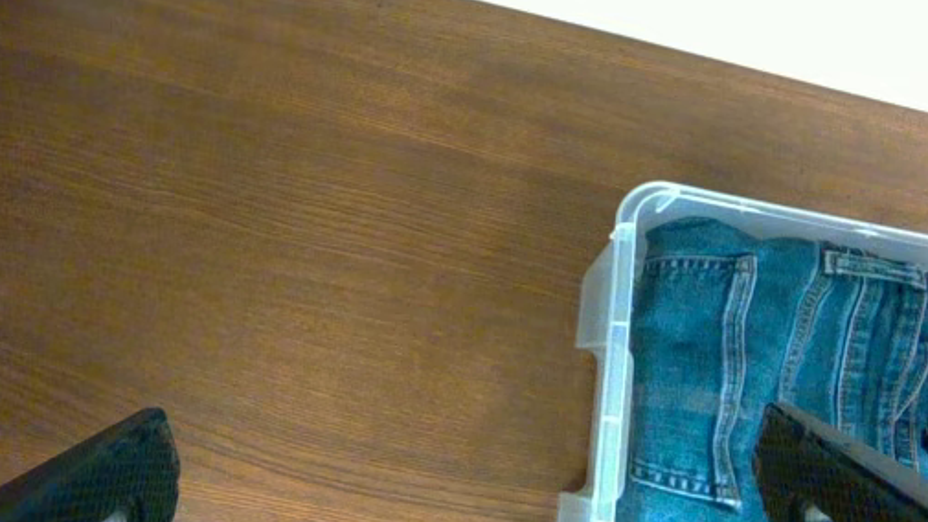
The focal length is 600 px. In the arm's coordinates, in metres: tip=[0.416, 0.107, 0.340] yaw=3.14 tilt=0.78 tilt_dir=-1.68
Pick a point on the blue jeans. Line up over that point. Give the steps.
Blue jeans: at (785, 318)
Spot straight below the gripper: (415, 425)
Gap right in the picture ~ 0.215 m
Gap up in the picture ~ 0.061 m
Picture right, in the arm's axes = (cos(yaw), sin(yaw)) = (cos(3.14), sin(3.14)) = (-1.000, 0.002)
Picture up, in the arm's axes = (-sin(yaw), cos(yaw)) = (-0.002, -1.000)
Move = gap right * picture right + gap up * picture up = 0.215 * (-1.000, 0.002) + 0.061 * (-0.002, -1.000) = (-0.215, -0.061) m
Goal = tip + move = (0.416, 0.107) + (-0.215, -0.061) = (0.201, 0.046) m
Distance to move = sqrt((-0.215)**2 + (-0.061)**2) = 0.223 m
Lined up before moving (within 0.02 m)? 0.223 >= 0.02, so no
